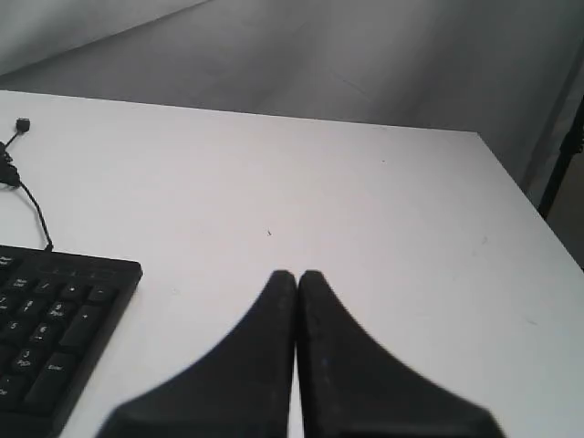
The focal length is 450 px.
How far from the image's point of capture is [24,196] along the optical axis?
0.45 metres

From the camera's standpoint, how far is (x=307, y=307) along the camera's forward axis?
0.09 m

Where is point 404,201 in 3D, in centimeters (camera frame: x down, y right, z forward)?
(0.0, 12.9, 51.0)

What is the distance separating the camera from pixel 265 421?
0.05 m

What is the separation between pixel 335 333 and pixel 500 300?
354 mm

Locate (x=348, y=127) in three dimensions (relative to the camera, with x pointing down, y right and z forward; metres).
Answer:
(-0.111, 0.086, 0.675)

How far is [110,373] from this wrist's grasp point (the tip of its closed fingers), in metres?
0.23

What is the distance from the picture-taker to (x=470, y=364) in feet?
1.07

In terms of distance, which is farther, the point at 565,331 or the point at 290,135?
the point at 290,135

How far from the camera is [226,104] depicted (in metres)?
0.92

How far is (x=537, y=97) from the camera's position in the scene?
880 mm

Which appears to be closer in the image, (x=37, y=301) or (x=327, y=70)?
(x=37, y=301)

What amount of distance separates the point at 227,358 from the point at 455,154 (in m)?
0.61

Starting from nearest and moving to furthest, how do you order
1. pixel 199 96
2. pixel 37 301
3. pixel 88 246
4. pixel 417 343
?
1. pixel 37 301
2. pixel 417 343
3. pixel 88 246
4. pixel 199 96

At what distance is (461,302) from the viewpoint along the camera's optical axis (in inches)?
14.96

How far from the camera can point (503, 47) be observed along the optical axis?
2.719 feet

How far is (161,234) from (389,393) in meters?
0.38

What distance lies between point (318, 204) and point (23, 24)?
689mm

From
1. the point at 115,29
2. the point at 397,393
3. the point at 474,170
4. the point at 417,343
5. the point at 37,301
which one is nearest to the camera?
the point at 397,393

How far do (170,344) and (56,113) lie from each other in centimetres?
43.7

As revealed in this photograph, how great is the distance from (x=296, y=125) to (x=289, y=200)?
207 millimetres

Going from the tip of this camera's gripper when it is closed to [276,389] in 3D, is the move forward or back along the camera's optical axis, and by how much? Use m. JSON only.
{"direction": "back", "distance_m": 0.058}

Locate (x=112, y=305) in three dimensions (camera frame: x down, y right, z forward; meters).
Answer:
(0.072, -0.123, 0.313)

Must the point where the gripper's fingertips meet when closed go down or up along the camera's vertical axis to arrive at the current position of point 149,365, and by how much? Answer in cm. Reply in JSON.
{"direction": "down", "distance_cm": 7.6}

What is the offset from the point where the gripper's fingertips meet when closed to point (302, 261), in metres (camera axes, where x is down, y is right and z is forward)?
(0.021, 0.009, 0.285)

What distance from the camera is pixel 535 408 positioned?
302 millimetres
